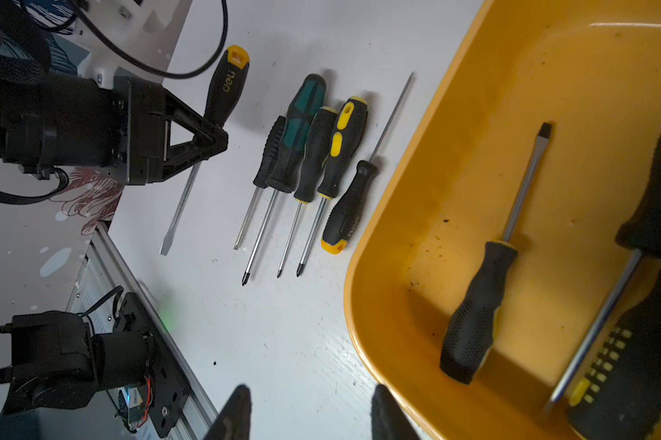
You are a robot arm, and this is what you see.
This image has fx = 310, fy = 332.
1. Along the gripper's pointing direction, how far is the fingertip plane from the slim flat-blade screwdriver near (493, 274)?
8.8 cm
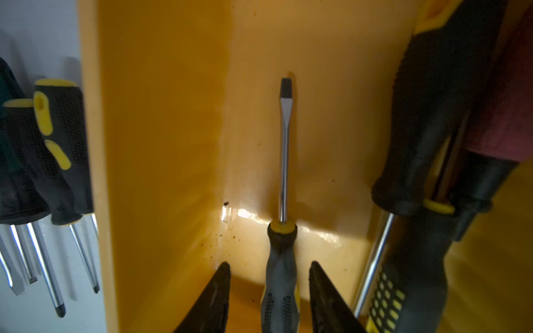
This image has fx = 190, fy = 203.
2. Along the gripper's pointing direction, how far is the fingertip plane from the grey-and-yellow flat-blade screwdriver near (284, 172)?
3.2 cm
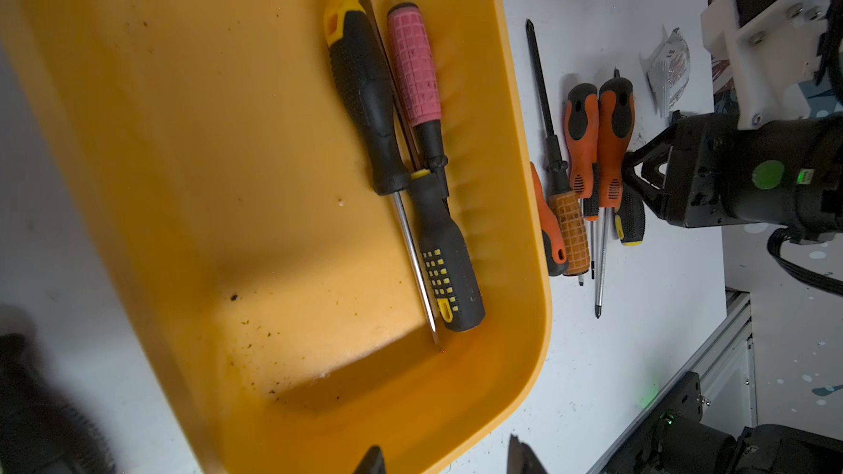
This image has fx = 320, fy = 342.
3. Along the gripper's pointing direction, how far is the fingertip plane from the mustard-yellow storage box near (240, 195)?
8.8 cm
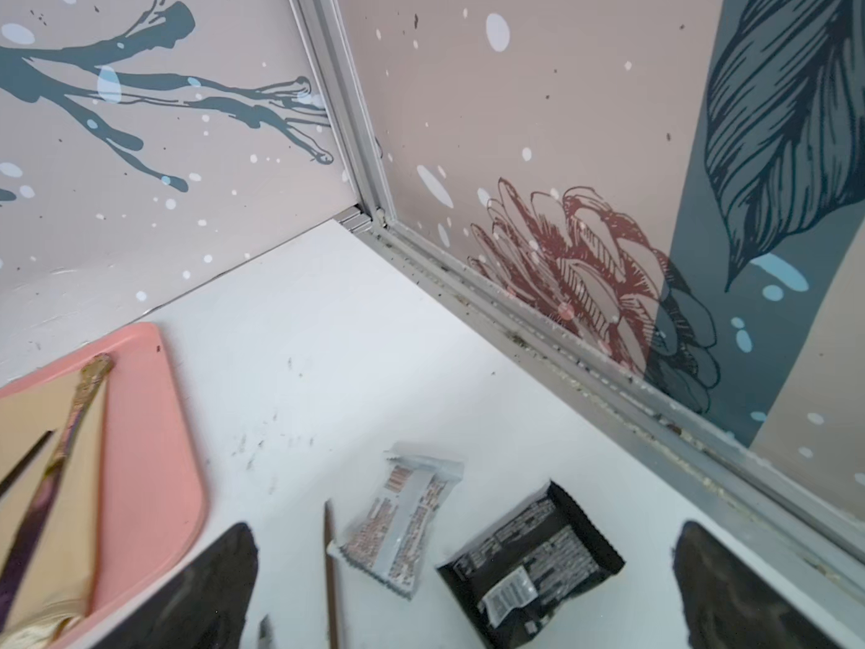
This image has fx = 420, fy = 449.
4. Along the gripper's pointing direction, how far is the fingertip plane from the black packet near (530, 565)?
7.7 cm
